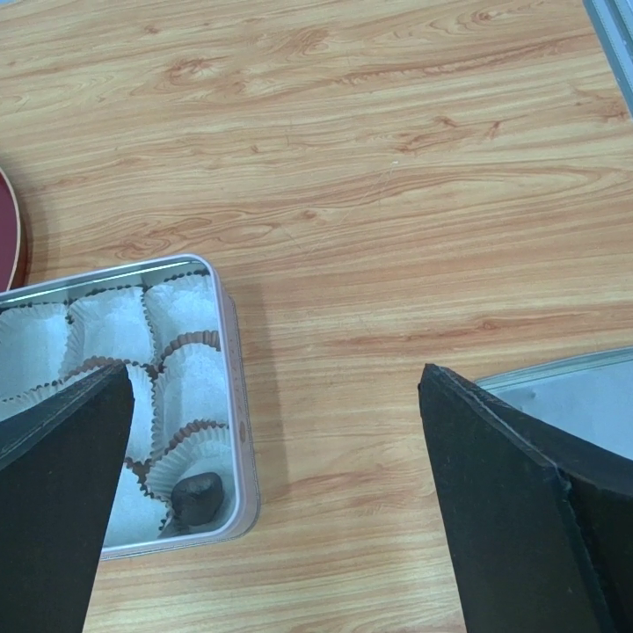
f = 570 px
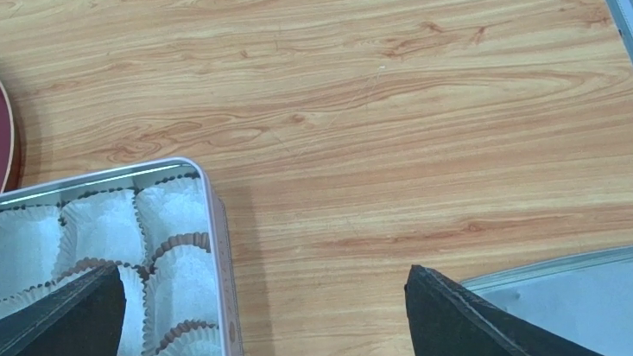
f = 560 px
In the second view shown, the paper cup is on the left.
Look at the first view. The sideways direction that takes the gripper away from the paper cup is right.
